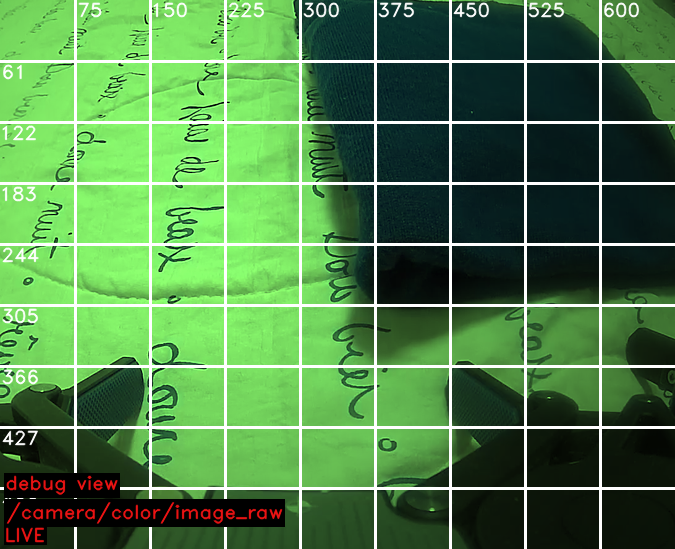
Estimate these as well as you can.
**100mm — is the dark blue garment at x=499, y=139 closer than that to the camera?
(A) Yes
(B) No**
B

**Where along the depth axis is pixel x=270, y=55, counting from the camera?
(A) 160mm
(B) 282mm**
B

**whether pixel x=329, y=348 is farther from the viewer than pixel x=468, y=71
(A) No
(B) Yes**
A

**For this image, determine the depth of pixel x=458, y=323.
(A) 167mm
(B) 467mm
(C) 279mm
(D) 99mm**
A

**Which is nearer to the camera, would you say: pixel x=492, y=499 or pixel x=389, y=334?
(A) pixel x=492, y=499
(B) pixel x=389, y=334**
A

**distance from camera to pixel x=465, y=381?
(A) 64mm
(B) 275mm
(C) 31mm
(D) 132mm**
D

